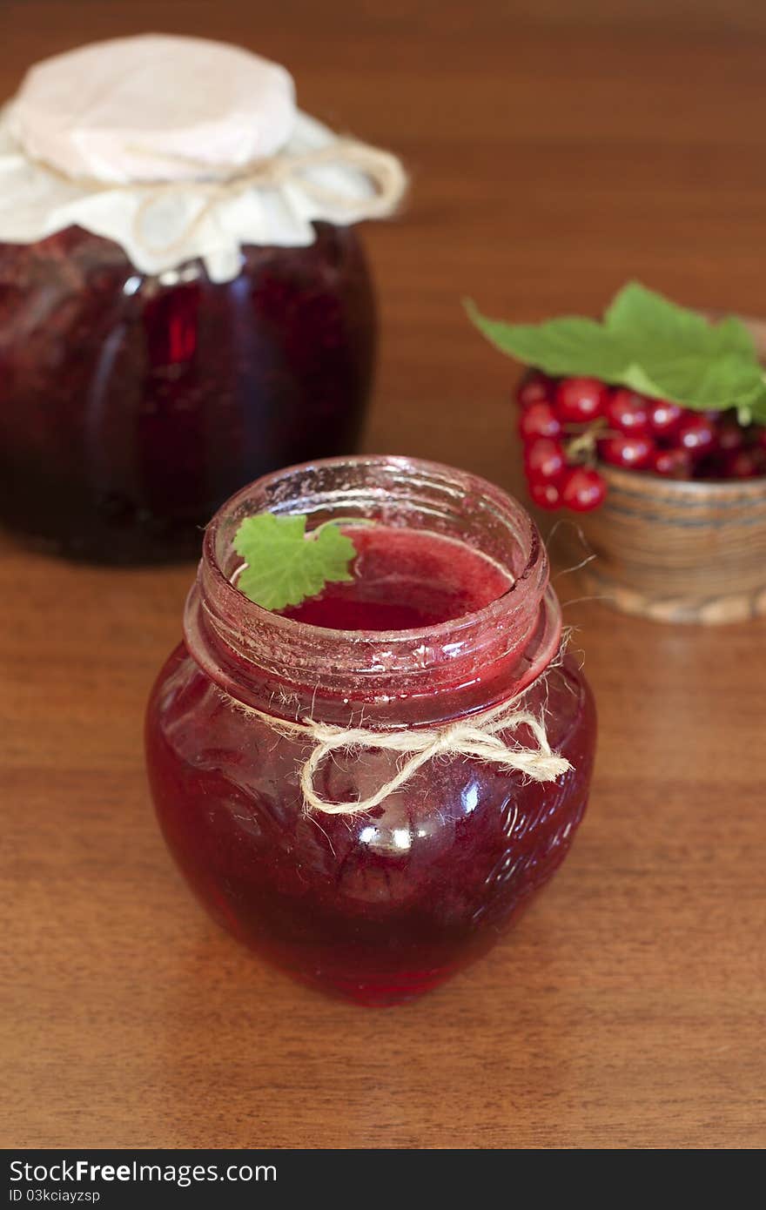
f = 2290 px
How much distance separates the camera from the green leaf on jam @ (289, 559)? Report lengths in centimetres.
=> around 51 centimetres
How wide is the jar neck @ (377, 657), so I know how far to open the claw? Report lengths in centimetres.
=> around 8 centimetres
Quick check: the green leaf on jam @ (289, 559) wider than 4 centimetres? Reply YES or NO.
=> NO
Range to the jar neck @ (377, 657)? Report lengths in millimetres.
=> around 475 millimetres
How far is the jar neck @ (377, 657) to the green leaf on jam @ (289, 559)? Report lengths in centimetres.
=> around 4 centimetres
